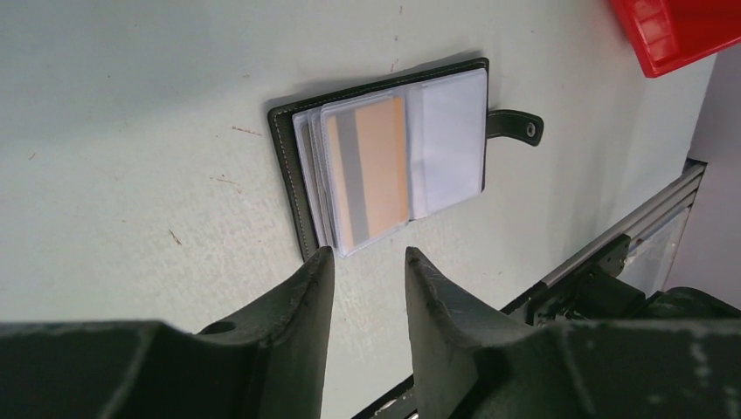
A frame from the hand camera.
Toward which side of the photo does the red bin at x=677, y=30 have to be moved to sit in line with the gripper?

left

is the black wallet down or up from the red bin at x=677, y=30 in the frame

down

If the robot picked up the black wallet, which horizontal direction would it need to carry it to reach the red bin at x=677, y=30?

right

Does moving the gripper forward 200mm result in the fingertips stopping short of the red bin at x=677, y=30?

Yes

